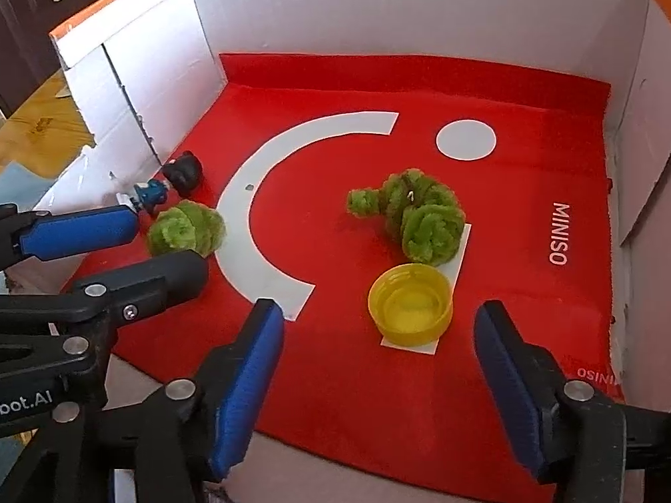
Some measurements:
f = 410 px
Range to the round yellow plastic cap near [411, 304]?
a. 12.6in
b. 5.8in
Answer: b.
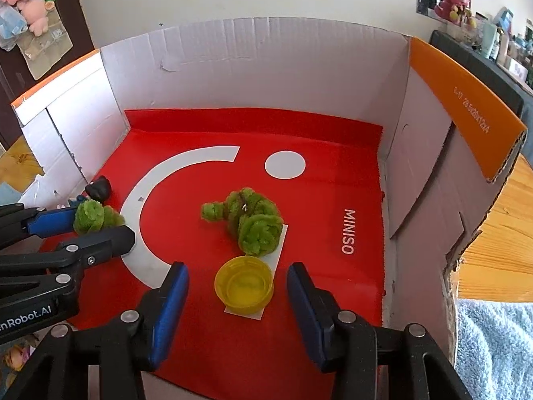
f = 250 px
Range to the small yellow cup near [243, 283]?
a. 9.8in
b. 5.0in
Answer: b.
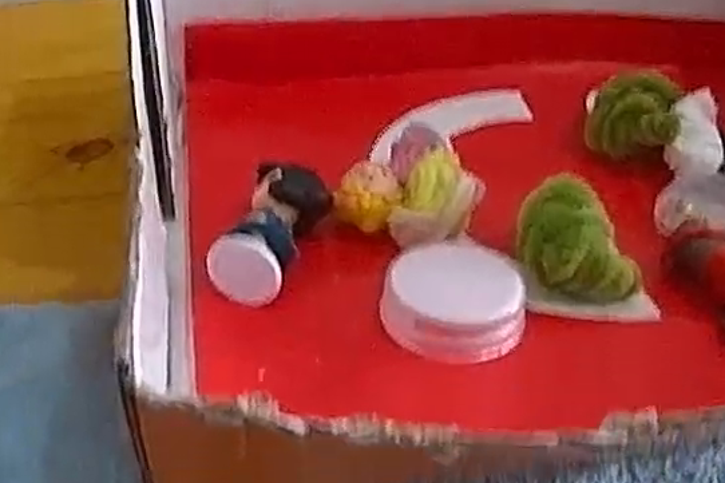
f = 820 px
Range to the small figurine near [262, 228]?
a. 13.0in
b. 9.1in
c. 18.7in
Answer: b.
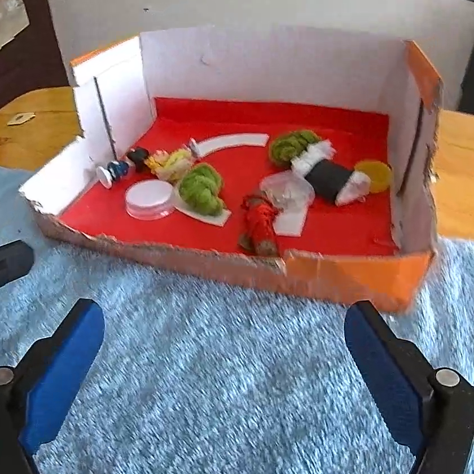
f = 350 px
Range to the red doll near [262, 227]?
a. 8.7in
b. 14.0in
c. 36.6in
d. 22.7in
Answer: a.
